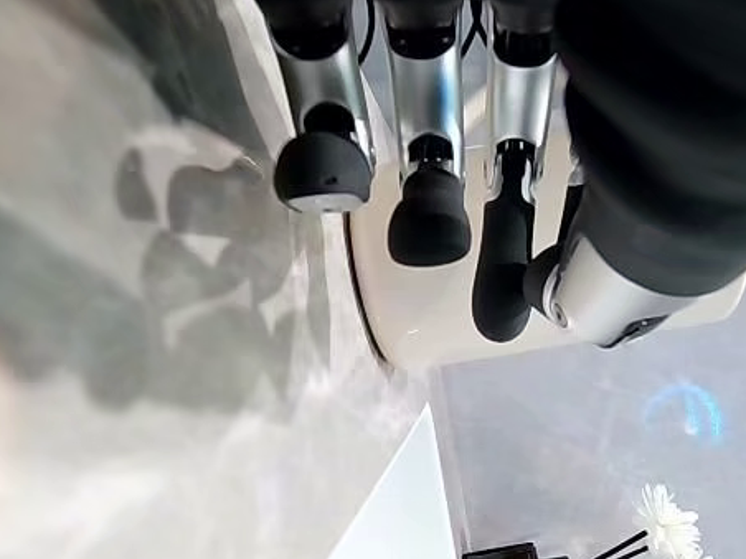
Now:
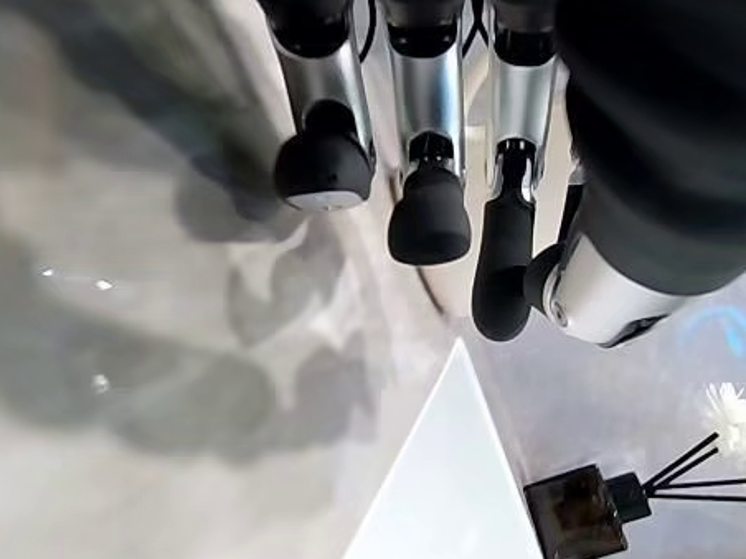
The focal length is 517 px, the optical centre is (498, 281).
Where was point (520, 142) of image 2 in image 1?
on the gripper
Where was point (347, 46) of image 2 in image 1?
on the gripper
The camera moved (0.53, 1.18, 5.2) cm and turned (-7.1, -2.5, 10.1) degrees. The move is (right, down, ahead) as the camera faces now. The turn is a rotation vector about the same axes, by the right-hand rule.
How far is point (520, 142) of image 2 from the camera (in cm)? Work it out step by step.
Same point in image 1: it moves with the camera, so can't triangulate
Depth ≈ 13.9 cm
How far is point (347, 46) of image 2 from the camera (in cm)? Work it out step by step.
Same point in image 1: it moves with the camera, so can't triangulate
Depth ≈ 10.9 cm
